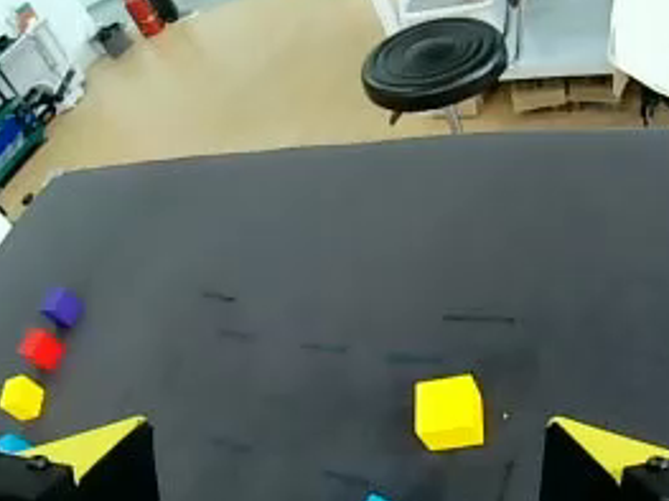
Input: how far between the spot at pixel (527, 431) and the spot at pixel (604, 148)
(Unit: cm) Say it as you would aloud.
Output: Twenty-three centimetres.
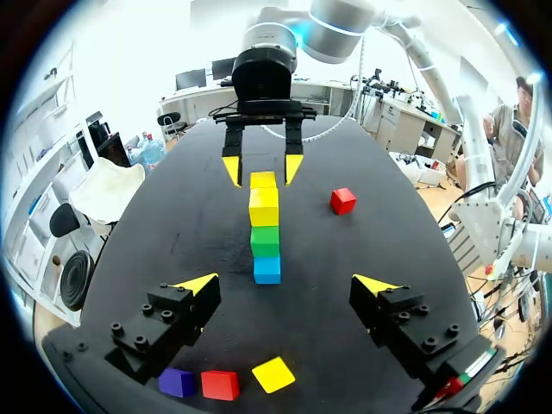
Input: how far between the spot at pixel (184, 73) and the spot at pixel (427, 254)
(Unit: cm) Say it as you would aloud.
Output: Three hundred fifty-nine centimetres.
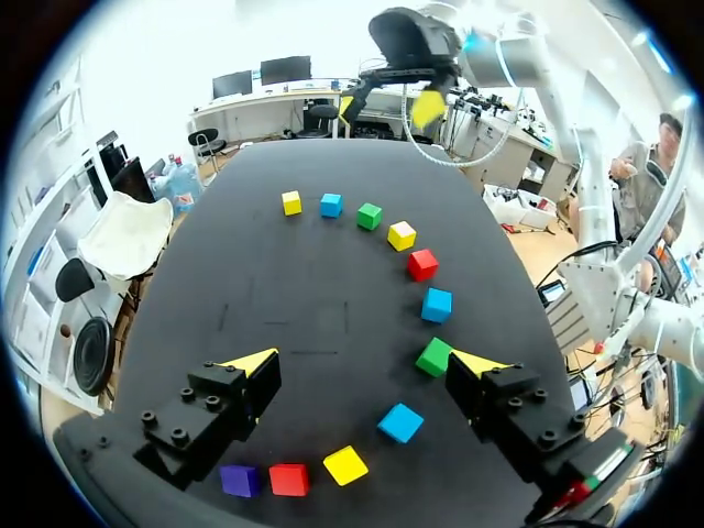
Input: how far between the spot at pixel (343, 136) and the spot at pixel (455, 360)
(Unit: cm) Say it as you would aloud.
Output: Two hundred sixty-eight centimetres.
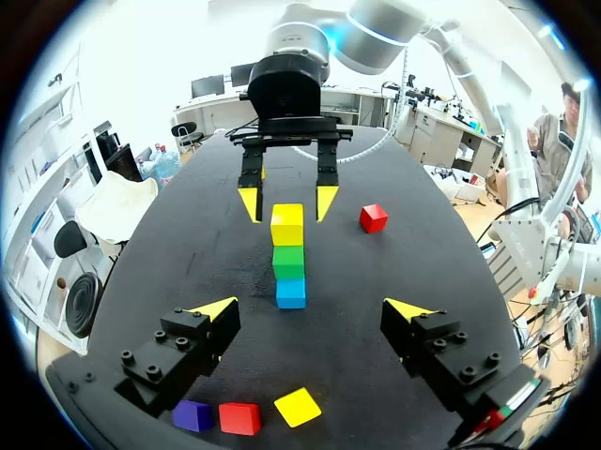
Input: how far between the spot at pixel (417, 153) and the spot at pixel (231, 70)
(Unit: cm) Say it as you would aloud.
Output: Two hundred seventy-four centimetres.
